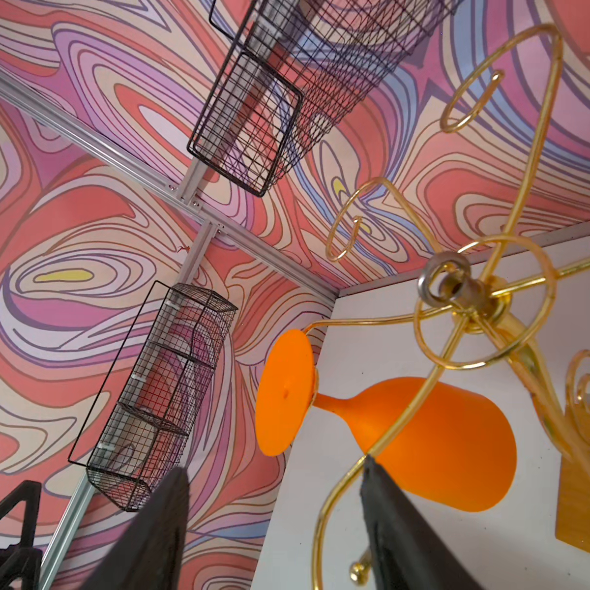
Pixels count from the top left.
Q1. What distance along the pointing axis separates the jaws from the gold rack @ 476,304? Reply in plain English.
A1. The forward distance from the fingertips along the gripper's axis to the gold rack @ 476,304 is 5.8 centimeters.

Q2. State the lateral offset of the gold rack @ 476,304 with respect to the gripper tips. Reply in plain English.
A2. I need to move sideways to line up with the gold rack @ 476,304, and the move is 8.3 centimeters to the right.

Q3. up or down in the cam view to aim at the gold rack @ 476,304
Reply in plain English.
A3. To line up on the gold rack @ 476,304, the camera view shows the gripper should go up.

